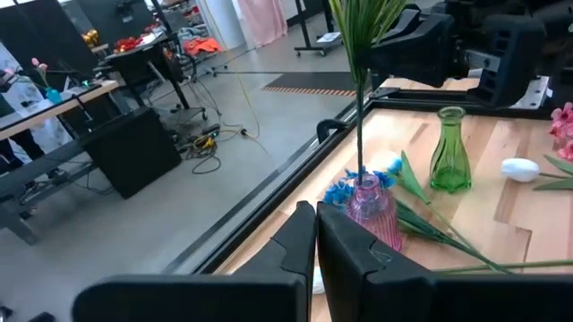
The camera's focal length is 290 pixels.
Does the white tulip at <520, 169> lie closer than 30cm to the tips of the claw? (yes/no)

No.

Would you say the purple vase is left or right of the gripper?

Right.

I need the approach-axis distance from the fingertips to the purple vase.

20.8cm.

